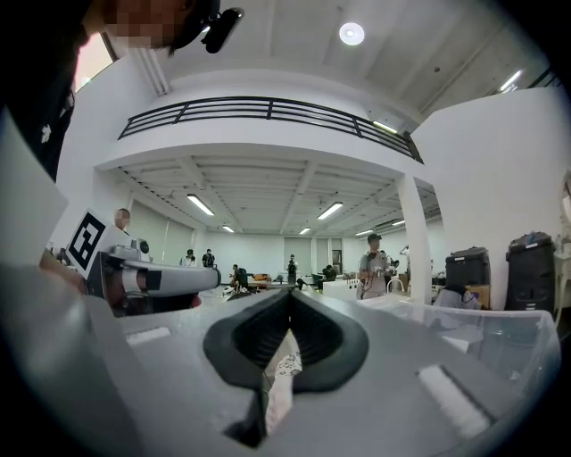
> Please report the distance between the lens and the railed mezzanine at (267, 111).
Along the camera's viewing axis, the railed mezzanine at (267, 111) is 172.5cm out.
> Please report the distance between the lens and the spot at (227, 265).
Along the camera's viewing axis, the spot at (227, 265) is 514.4cm out.
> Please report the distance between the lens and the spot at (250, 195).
Along the camera's viewing axis, the spot at (250, 195) is 312.7cm out.
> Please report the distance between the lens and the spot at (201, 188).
Along the camera's viewing axis, the spot at (201, 188) is 229.9cm out.
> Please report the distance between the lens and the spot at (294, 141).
Along the camera's viewing axis, the spot at (294, 141) is 143.9cm out.
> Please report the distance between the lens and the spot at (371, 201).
Along the camera's viewing axis, the spot at (371, 201) is 305.8cm out.
